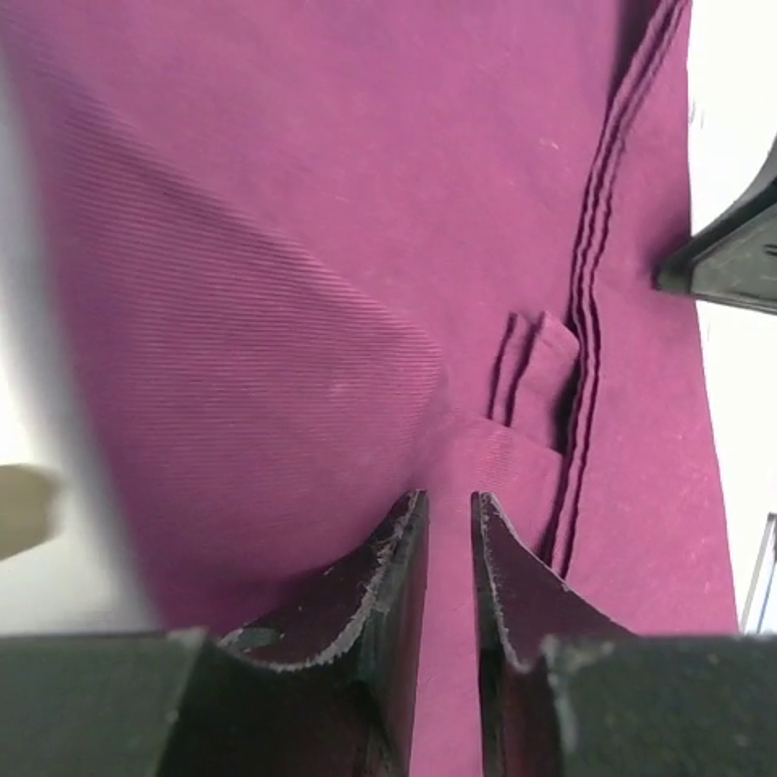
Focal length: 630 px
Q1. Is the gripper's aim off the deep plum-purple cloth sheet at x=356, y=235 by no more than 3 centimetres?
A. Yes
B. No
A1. B

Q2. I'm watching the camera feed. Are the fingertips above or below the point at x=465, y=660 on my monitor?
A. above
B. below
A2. A

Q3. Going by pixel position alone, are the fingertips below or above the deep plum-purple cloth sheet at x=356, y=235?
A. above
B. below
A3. B

